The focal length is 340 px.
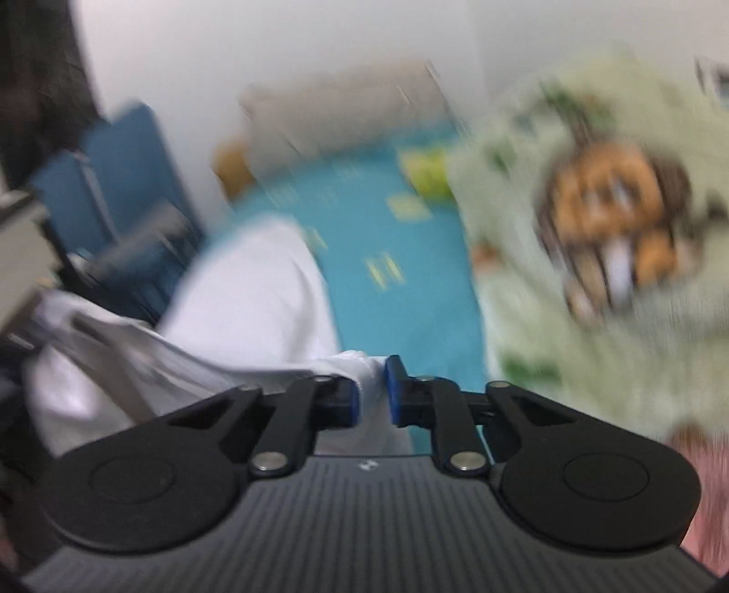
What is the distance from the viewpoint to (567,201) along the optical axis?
0.889 feet

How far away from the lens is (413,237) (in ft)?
1.687

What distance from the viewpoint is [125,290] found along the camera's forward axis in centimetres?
86.4

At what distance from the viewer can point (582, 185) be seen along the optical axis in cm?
25.7

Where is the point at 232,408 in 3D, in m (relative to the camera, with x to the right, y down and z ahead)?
(-0.034, 0.031, 0.076)

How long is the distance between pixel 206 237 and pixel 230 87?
0.602 meters

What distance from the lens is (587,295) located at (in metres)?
0.246

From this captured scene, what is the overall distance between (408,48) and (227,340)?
1214mm

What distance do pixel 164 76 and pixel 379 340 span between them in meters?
1.299

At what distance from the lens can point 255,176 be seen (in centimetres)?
103.2

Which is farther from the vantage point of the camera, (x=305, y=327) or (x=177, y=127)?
(x=177, y=127)

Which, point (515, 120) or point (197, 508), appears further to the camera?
point (515, 120)

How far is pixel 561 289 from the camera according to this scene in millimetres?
279

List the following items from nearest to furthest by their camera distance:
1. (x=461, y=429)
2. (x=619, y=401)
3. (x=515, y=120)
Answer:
(x=461, y=429) < (x=619, y=401) < (x=515, y=120)

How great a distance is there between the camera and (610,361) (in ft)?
0.701

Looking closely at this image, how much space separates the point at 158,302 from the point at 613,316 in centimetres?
111.8

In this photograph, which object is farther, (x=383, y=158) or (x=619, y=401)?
(x=383, y=158)

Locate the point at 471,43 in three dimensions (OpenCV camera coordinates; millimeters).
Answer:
(401, -956, 1064)

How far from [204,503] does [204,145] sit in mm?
1345

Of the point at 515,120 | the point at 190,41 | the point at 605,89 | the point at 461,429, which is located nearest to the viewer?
the point at 461,429

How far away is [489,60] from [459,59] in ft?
0.383

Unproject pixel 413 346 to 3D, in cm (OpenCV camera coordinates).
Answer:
(4.1, 6.1, 32.1)

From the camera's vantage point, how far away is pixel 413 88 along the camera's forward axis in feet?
3.178
